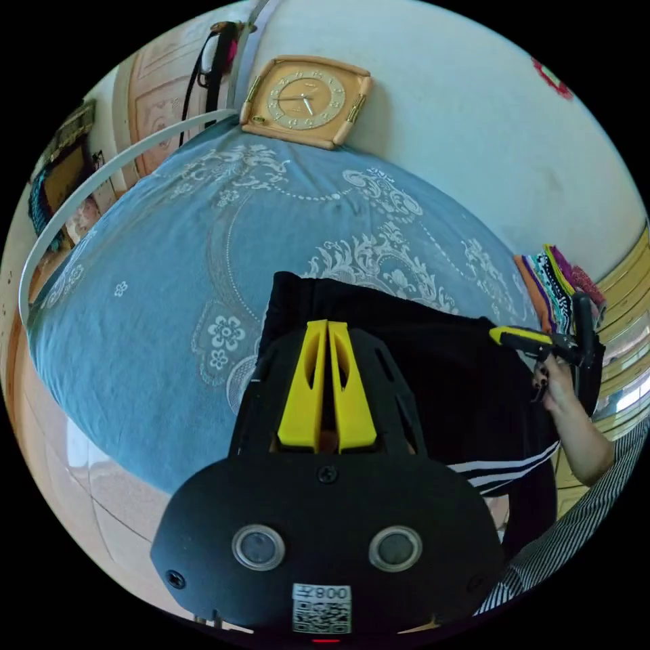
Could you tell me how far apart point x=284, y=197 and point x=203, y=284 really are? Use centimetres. 38.0 centimetres.
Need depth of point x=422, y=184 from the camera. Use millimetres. 899 millimetres.
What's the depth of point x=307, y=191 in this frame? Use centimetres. 53.9 centimetres.
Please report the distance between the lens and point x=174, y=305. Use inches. 11.7 inches.
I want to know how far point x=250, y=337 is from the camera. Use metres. 0.322 metres.
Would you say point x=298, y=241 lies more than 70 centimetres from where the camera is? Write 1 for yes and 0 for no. 0
